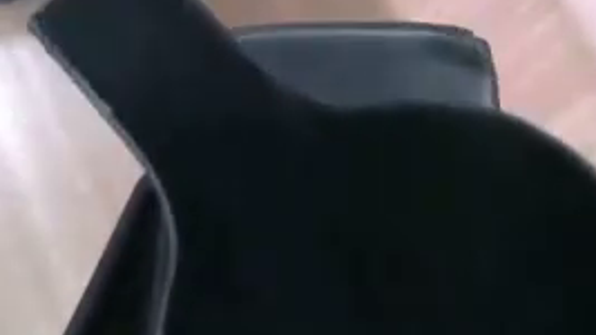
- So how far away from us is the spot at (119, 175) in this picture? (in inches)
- 18.2 inches
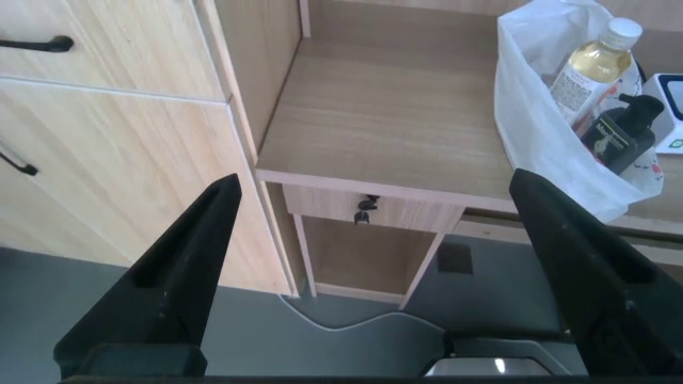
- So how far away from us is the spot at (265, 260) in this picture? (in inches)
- 32.2 inches
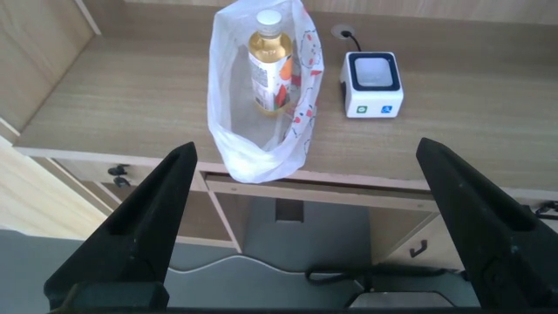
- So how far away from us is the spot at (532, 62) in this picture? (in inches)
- 24.0 inches
